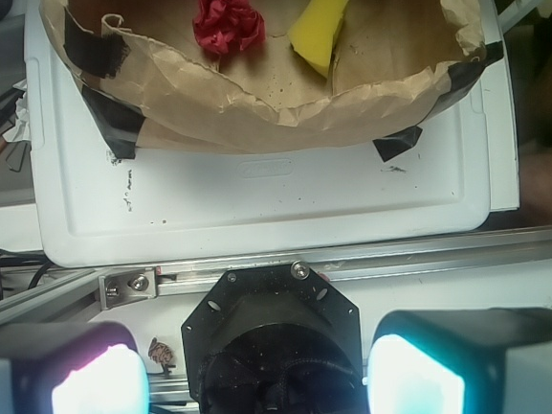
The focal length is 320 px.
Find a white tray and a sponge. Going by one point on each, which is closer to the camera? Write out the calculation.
White tray: pixel (259, 197), depth: about 28.5 cm
Sponge: pixel (319, 33), depth: about 24.5 cm
Compare the depths: 24.5 < 28.5
Closer to the camera: sponge
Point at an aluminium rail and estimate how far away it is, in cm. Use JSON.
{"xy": [336, 267], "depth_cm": 28.5}
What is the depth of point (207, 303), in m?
0.283
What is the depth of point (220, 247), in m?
0.284
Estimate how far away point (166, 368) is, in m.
0.312
